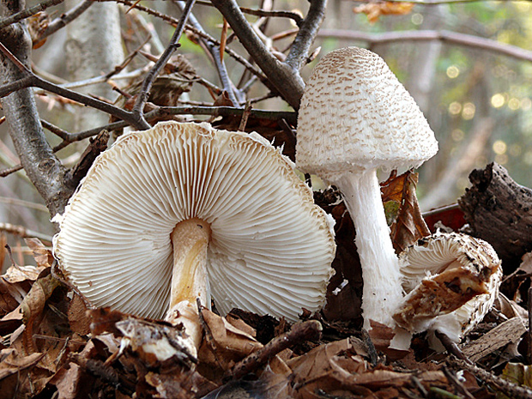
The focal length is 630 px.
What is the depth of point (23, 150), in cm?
27.1
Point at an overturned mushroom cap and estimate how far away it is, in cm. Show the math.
Location: (203, 189)
Edges: (57, 217), (332, 235)
Size in pixels = sqrt((332 - 57)^2 + (235 - 217)^2) = 276 px
Physical size: about 10.2 cm
Depth = focal length * physical size / size in pixels = 630 * 10.2 / 276 = 23.3 cm
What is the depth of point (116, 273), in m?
0.245
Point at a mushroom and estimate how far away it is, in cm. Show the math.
Location: (355, 150)
Edges: (350, 47), (389, 325)
Size in pixels = sqrt((389 - 350)^2 + (325 - 47)^2) = 281 px
Physical size: about 9.9 cm
Depth = focal length * physical size / size in pixels = 630 * 9.9 / 281 = 22.2 cm
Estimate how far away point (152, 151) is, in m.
0.215
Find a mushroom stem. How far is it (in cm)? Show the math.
Location: (373, 246)
Edges: (359, 171), (387, 325)
Size in pixels = sqrt((387 - 359)^2 + (325 - 171)^2) = 157 px
Physical size: about 5.8 cm
Depth = focal length * physical size / size in pixels = 630 * 5.8 / 157 = 23.3 cm
